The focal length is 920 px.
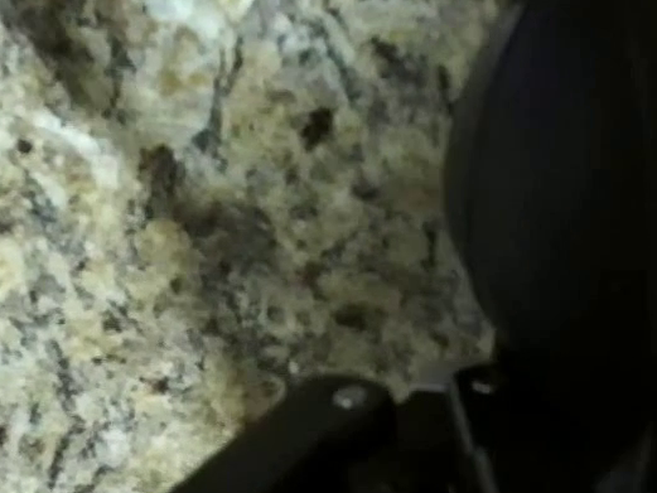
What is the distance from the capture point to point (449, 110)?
0.180 meters

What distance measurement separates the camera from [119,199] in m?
0.191

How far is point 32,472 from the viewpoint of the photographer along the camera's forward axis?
216 millimetres

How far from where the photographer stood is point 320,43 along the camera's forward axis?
177 mm

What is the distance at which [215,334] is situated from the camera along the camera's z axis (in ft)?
0.657

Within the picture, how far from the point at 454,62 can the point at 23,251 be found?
0.317 ft

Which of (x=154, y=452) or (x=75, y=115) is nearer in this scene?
(x=75, y=115)

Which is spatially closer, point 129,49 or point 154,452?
point 129,49

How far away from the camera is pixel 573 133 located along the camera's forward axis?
11.5 cm

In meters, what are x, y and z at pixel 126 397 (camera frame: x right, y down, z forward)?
(-0.044, 0.034, 0.207)

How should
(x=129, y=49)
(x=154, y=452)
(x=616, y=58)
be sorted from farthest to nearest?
(x=154, y=452) > (x=129, y=49) > (x=616, y=58)

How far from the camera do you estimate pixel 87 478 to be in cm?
21.5

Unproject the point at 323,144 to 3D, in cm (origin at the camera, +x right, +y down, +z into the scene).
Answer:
(-0.1, -2.0, 18.4)

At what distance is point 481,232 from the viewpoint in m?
0.125

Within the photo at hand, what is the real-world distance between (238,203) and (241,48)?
1.22 inches

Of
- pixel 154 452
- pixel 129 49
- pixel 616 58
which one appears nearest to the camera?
pixel 616 58

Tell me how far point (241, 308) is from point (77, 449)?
0.172 feet

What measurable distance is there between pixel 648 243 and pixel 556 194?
0.013 metres

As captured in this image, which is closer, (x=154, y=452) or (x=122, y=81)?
(x=122, y=81)

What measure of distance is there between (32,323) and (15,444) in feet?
0.102

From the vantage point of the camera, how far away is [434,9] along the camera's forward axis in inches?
6.81

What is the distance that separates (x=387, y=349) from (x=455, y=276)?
22 mm

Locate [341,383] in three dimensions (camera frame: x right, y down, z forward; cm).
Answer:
(0.2, 1.9, 12.5)
